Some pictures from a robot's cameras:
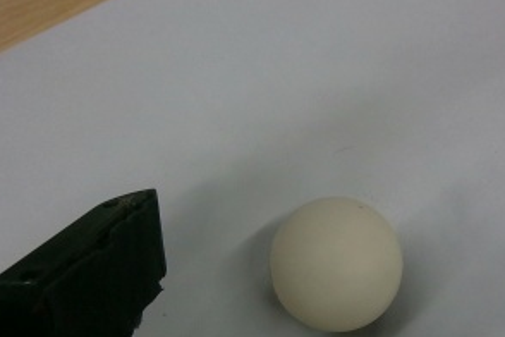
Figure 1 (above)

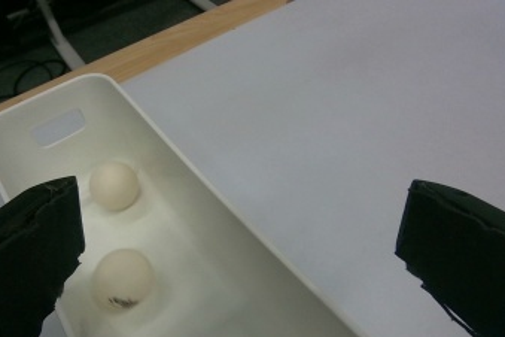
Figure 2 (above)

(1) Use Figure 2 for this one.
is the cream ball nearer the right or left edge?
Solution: left
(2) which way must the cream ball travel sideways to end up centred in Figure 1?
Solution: left
